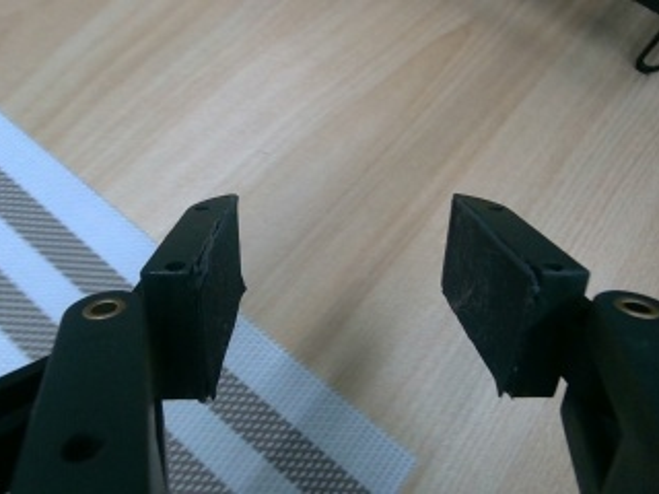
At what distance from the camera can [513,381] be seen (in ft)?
0.272

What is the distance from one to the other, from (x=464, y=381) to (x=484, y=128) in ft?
0.315

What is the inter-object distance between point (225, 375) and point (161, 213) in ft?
0.191

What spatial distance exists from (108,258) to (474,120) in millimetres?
141

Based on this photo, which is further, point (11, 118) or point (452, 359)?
point (11, 118)

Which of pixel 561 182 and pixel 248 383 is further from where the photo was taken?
pixel 561 182

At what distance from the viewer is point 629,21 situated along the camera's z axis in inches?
8.06

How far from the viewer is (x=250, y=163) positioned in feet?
0.515

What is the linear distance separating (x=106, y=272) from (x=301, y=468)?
0.083 m

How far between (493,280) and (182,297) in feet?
0.192

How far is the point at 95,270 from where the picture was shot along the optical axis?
136 millimetres

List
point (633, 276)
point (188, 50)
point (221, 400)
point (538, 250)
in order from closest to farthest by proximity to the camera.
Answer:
point (538, 250) → point (221, 400) → point (633, 276) → point (188, 50)

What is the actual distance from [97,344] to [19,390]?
16mm

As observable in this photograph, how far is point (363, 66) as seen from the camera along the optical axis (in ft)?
0.590

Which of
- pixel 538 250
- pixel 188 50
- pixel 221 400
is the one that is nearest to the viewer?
pixel 538 250

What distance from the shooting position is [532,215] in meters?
0.159

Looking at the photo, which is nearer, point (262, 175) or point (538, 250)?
point (538, 250)

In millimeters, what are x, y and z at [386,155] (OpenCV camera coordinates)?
(21, -33, 163)

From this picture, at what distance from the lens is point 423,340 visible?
13.7 centimetres

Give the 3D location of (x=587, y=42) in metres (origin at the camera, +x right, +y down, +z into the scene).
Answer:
(0.113, -0.090, 0.197)

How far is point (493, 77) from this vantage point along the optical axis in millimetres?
184

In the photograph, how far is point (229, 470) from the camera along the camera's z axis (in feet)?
0.388

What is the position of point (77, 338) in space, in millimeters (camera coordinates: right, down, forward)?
(-37, 14, 65)
